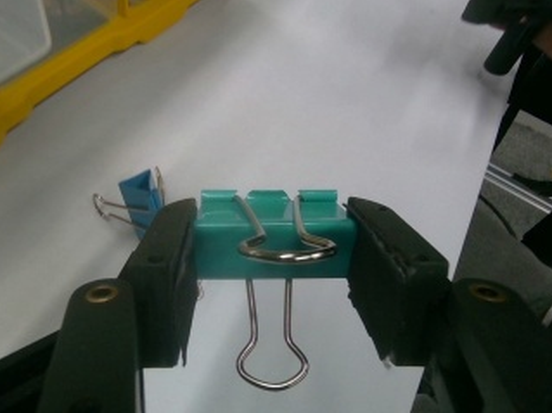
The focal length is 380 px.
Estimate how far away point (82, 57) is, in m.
0.26
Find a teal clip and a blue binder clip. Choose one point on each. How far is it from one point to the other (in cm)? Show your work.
Teal clip: at (284, 253), depth ≈ 8.8 cm
Blue binder clip: at (142, 187), depth ≈ 20.9 cm
Gap across the image ≈ 6.7 cm
Depth gap = 20.9 - 8.8 = 12.1 cm
Total distance = √(gap across the image² + depth gap²) = √(6.7² + 12.1²) = 13.8 cm
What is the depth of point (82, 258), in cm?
21.7
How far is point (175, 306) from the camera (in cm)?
7.4
